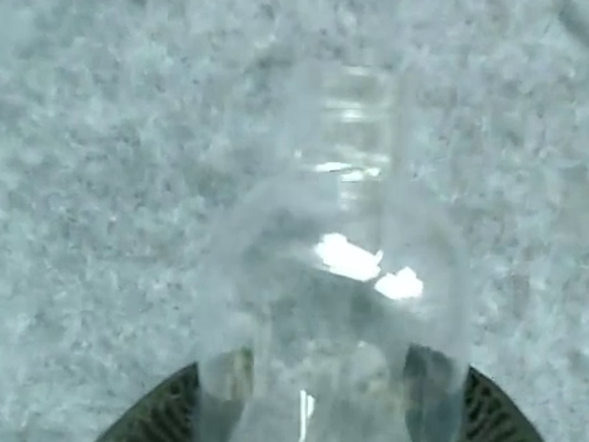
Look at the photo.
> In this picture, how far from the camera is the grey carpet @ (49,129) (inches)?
Approximately 4.9 in.
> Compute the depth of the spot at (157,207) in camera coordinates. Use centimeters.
Approximately 12.4 cm.
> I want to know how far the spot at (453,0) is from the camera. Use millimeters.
Approximately 126 mm.
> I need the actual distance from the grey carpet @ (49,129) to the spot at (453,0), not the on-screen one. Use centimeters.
Approximately 8.5 cm.
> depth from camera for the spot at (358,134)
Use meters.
Approximately 0.121 m.
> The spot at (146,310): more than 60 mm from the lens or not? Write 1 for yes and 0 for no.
1
